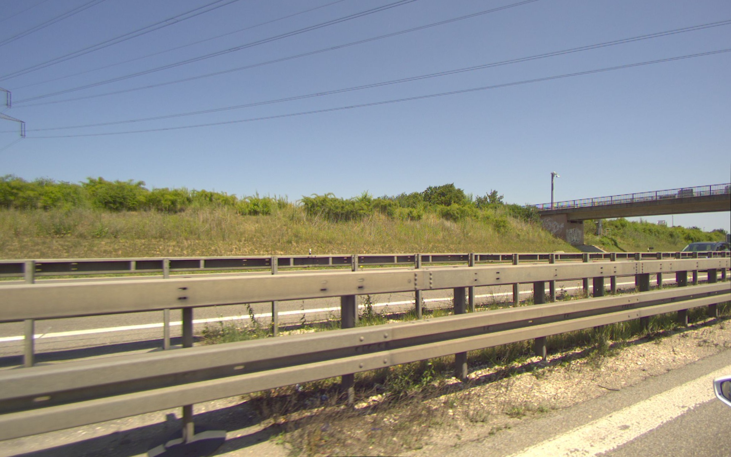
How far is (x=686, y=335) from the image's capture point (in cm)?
596

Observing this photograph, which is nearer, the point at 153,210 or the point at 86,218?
the point at 86,218

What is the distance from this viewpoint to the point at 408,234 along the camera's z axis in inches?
1455

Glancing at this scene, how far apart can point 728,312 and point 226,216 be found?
97.1 feet

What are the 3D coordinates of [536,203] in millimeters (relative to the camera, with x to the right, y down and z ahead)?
(25096, -3924, 55853)

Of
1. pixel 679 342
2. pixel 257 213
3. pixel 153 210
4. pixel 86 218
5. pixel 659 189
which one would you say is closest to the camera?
pixel 679 342

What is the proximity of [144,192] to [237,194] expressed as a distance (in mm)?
7364

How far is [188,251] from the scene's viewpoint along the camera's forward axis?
25006mm

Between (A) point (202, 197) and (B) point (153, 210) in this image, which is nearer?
(B) point (153, 210)

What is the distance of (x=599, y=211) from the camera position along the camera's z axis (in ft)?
161

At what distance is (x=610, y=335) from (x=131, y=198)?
3070 cm

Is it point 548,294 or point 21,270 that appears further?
point 548,294

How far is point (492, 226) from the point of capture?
4633 centimetres

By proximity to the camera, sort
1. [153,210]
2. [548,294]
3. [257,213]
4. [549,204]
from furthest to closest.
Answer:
1. [549,204]
2. [257,213]
3. [153,210]
4. [548,294]

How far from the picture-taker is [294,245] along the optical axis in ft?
97.5

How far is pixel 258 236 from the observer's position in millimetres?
29204

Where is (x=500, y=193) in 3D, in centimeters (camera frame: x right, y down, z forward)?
(2562, -701, 7282)

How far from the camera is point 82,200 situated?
26.0m

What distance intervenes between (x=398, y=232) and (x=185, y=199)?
18.7 meters

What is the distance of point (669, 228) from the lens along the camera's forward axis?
254ft

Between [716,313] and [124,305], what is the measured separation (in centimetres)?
960

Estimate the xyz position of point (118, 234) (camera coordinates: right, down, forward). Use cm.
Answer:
(-1620, 16, 2437)

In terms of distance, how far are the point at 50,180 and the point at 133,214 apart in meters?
5.86
